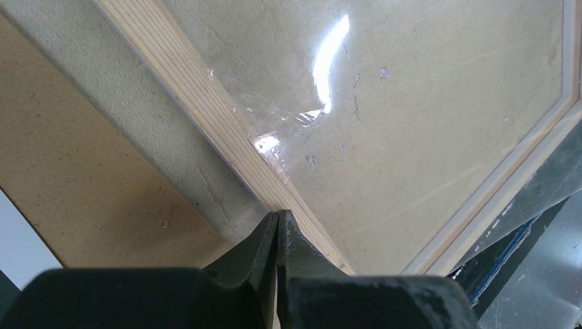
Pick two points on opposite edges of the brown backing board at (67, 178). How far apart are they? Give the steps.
Real span ~ 4.5 cm
Edge pixels: (27, 218), (116, 130)
Span in the image = sqrt((116 - 27)**2 + (218 - 130)**2) = 125 px
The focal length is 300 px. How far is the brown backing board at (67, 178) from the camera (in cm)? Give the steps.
Depth = focal length * real span / span in the image = 300 * 4.5 / 125 = 10.8 cm
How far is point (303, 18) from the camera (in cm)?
14.5
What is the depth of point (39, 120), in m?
0.104
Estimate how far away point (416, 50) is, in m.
0.189
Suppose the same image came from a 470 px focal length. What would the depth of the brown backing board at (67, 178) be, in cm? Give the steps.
Depth = focal length * real span / span in the image = 470 * 4.5 / 125 = 16.9 cm
